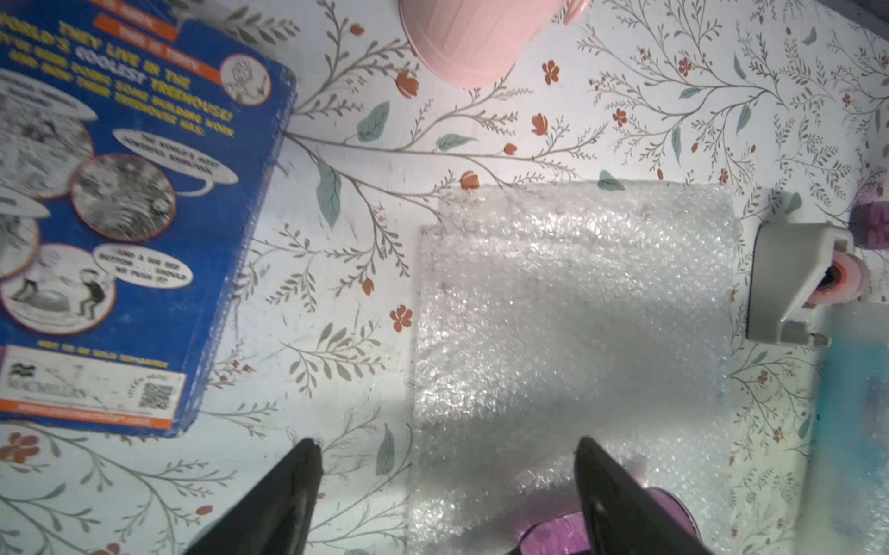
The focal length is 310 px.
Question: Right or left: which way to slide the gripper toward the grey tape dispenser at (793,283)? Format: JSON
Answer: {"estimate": "right"}

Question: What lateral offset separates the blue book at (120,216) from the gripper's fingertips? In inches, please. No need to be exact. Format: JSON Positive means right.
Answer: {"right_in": -6}

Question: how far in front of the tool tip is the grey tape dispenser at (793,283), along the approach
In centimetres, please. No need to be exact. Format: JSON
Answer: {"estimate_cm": 20}

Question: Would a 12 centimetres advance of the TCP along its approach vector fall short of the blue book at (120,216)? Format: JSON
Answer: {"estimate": false}

